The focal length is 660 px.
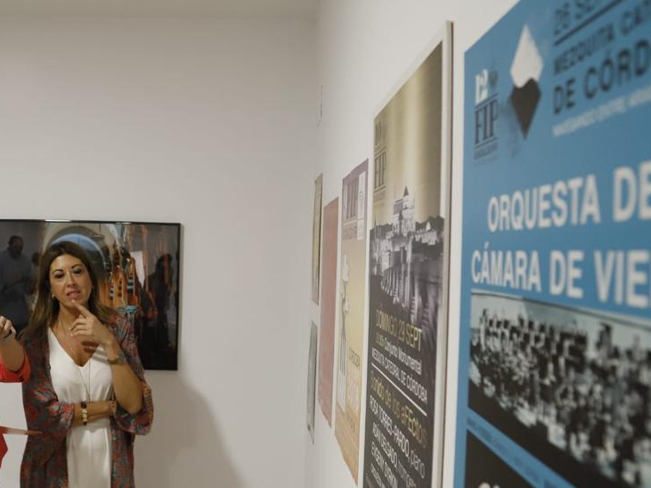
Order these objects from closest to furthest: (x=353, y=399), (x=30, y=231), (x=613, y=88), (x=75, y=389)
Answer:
1. (x=613, y=88)
2. (x=353, y=399)
3. (x=75, y=389)
4. (x=30, y=231)

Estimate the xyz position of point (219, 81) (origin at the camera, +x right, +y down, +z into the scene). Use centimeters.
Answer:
(-55, -85, 340)

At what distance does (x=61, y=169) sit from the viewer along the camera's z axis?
3.33 metres

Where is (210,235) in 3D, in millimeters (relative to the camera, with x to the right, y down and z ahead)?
(-598, -44, 3384)

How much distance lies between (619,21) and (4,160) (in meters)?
3.44

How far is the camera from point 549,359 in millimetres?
508

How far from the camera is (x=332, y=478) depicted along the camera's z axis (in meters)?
1.97

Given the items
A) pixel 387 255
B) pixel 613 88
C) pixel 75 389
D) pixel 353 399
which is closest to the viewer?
pixel 613 88

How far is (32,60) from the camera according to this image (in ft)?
10.8

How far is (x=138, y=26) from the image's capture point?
11.0 feet

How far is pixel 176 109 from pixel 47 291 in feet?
3.89

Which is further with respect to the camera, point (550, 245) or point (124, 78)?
point (124, 78)

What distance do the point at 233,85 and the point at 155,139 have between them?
0.49 meters

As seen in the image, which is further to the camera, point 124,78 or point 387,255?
point 124,78

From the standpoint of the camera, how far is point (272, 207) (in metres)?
3.42

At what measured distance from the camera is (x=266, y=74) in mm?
3417

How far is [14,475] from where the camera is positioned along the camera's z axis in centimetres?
328

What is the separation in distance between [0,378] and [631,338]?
8.25 feet

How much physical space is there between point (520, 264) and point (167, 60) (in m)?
3.14

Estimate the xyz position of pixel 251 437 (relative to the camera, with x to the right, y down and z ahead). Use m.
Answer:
(-0.39, 1.01, 3.41)

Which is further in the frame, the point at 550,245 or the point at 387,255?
the point at 387,255

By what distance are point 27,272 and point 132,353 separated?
0.84m

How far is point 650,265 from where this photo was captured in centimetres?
39
